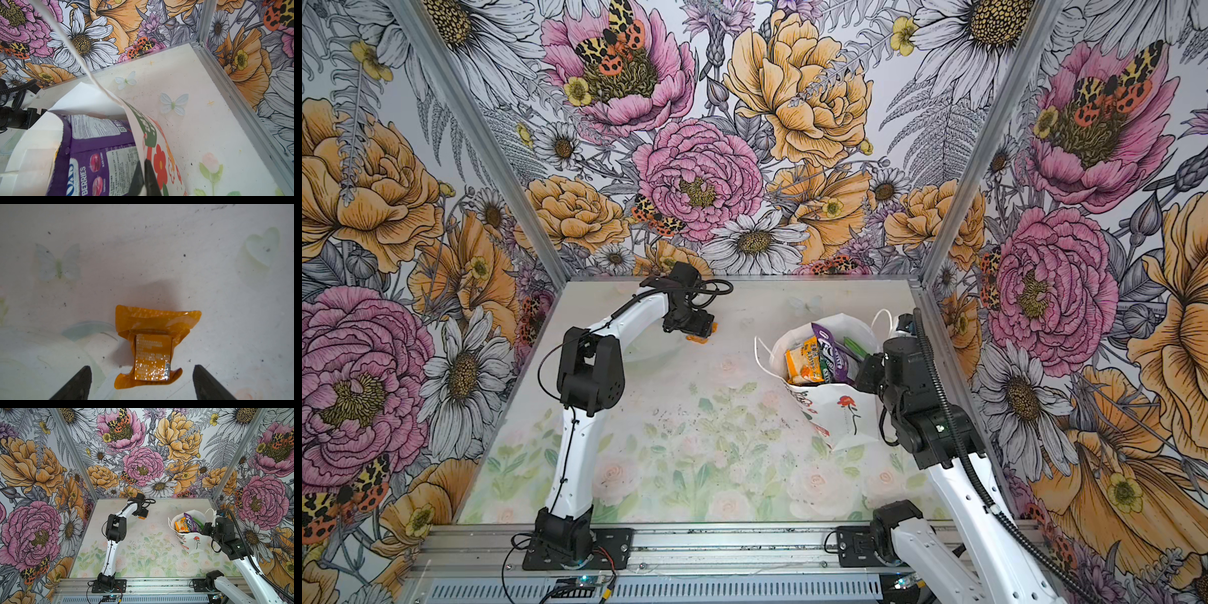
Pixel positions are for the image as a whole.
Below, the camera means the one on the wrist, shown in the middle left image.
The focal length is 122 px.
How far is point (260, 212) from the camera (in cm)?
12.0
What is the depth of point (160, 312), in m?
0.095
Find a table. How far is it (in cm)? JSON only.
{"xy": [217, 274], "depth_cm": 12.3}
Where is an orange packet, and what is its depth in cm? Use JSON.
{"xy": [153, 349], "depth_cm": 10.3}
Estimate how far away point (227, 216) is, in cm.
11.8
